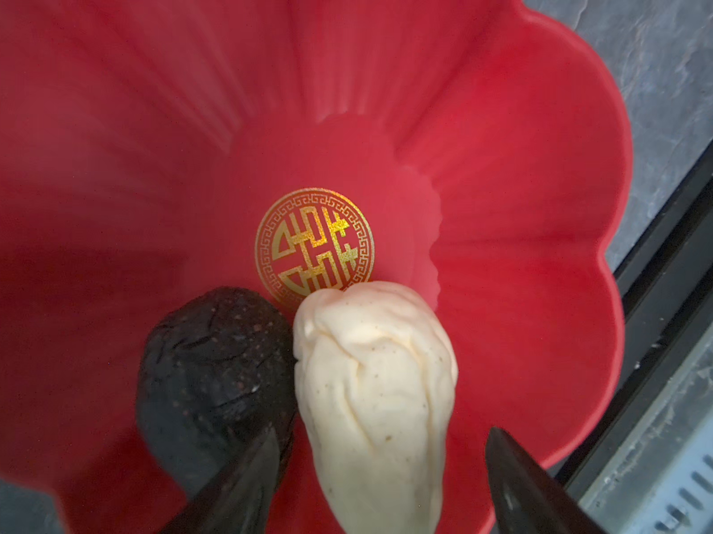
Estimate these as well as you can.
The direction the dark avocado at (217, 370) must move sideways to be horizontally centred in the image is right.
The dark avocado at (217, 370) lies, in relation to the beige lumpy fruit at (375, 393), on the left side of it in the image.
The vertical direction in the image that takes the gripper toward the dark avocado at (217, 370) is up.
The vertical direction in the image that takes the gripper away from the beige lumpy fruit at (375, 393) is down.
